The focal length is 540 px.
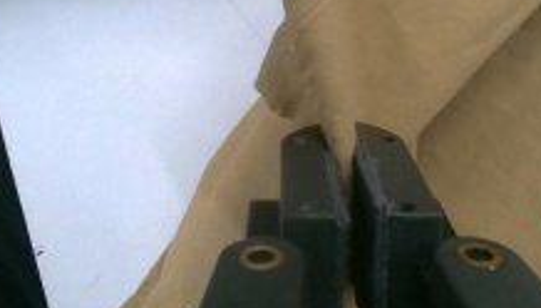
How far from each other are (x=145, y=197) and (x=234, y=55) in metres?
0.071

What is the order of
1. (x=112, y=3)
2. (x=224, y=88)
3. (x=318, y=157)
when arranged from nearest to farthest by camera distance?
(x=318, y=157) → (x=224, y=88) → (x=112, y=3)

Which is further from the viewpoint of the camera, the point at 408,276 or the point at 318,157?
the point at 318,157

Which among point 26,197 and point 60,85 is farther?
point 60,85

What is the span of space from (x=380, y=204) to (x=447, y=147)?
0.362ft

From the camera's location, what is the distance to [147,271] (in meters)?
0.176

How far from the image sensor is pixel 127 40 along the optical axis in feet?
0.777

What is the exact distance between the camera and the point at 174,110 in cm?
21.2

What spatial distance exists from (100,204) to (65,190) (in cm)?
1.6

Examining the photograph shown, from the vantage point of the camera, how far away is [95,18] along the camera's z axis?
9.74 inches

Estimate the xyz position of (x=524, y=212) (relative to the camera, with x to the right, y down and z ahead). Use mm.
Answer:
(79, 18, 166)

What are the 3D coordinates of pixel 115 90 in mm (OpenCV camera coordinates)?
(-63, -26, 222)

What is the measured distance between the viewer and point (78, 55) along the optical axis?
0.772 feet

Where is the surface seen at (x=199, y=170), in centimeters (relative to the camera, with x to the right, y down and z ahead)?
(-2.5, 0.6, 19.6)

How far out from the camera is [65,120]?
216mm

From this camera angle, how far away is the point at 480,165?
0.175 metres

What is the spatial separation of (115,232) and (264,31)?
103mm

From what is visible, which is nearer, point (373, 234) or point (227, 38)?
point (373, 234)

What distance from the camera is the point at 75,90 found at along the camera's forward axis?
224 mm

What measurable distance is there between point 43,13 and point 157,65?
72 millimetres

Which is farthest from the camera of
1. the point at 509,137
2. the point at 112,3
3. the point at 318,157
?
the point at 112,3

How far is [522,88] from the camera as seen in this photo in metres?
0.186

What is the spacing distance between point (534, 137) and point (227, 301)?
0.489 feet
